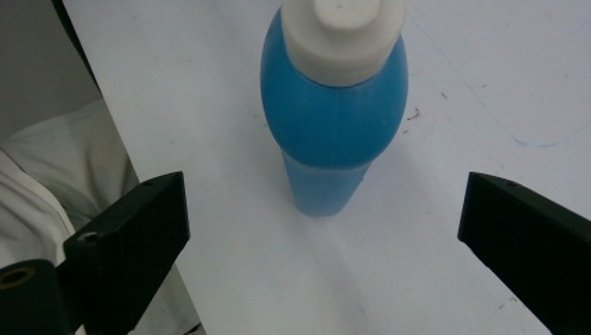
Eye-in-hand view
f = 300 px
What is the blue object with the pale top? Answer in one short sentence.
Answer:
It is a plastic bottle.
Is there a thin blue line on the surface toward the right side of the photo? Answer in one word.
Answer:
Yes
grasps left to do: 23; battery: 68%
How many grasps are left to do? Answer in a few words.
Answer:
23 grasps
In this picture, how far from the camera is the bottle located at (335,119), in millimeters?
Answer:
94 mm
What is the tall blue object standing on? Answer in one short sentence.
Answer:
It is standing on a white tabletop.
